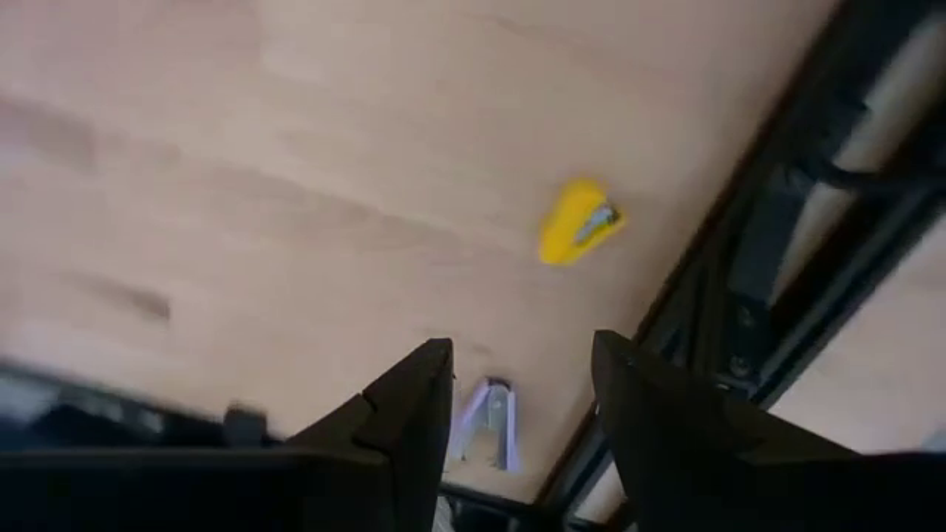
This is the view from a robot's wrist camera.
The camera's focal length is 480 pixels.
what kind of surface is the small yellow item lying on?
It's lying on a light wood surface, like a tabletop.

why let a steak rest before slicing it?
Resting helps the meat hold on to its juices, so less runs out when you cut it.

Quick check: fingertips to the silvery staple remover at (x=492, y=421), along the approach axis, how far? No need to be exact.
15 centimetres.

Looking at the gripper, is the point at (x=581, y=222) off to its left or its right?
Right.

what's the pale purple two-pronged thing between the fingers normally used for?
It looks like a staple remover, which is used to pull staples out of paper.

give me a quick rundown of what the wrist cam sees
The camera looks down at a light wooden surface with a small yellow object that has a metallic part on it. A pale purple and grey staple remover sits between the two black gripper fingers at the bottom. Black rails or frame parts run along the right side, and the picture is a bit blurry.

